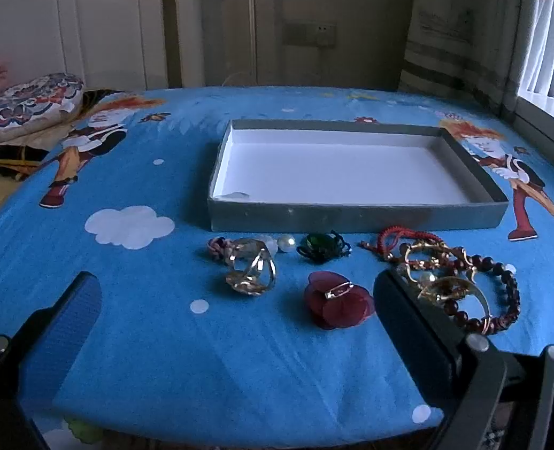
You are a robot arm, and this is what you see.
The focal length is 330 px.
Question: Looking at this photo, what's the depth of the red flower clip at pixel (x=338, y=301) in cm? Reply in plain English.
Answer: It's roughly 20.7 centimeters from the lens.

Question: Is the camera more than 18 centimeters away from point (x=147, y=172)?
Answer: yep

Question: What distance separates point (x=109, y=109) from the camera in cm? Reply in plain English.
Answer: Approximately 49.5 centimeters.

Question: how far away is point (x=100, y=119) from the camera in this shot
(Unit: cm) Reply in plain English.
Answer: 46.1 centimeters from the camera.

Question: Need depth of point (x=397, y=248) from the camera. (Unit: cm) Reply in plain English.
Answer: It's about 27.3 centimeters away.

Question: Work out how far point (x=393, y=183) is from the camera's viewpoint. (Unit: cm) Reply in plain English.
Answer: That's 34.8 centimeters.

